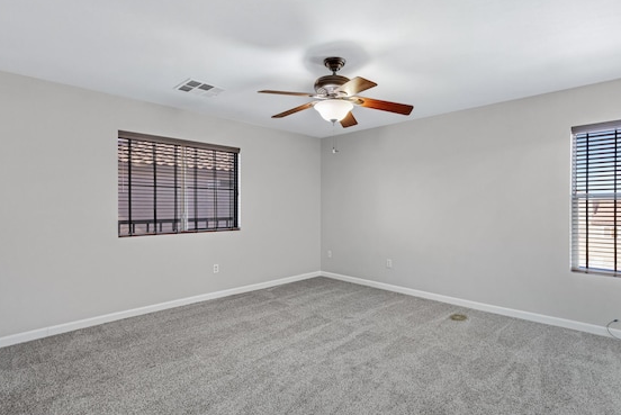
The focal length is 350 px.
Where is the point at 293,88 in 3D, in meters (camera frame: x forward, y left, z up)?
(3.46, 0.17, 1.19)

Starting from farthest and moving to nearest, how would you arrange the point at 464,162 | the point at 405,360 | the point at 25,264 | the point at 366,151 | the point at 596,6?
the point at 366,151 > the point at 464,162 > the point at 25,264 > the point at 405,360 > the point at 596,6

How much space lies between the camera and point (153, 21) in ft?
7.46

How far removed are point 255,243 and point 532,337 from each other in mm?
3496

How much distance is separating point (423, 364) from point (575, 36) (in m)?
2.61

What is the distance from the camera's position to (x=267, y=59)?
9.14ft

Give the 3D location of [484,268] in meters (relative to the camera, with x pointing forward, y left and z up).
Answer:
(3.98, -2.04, -0.71)

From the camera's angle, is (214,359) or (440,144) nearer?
(214,359)

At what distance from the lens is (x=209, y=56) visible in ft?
9.11

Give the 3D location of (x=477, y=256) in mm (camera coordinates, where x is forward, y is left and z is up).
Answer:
(4042, -1990, -587)

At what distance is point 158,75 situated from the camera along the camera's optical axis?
3.19 m

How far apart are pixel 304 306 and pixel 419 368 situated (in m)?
1.81

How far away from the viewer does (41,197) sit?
333 cm

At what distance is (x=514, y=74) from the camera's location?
3.01 m

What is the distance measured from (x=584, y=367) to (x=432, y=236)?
2.12m

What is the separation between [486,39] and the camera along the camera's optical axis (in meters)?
2.40

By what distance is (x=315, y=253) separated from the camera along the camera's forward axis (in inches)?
231

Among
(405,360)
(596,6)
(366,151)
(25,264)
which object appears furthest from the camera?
(366,151)

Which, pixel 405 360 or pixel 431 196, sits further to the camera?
pixel 431 196

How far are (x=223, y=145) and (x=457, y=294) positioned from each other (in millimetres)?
3551

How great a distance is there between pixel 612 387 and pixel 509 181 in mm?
2124

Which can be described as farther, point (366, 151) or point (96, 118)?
point (366, 151)

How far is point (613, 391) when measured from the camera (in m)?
2.24
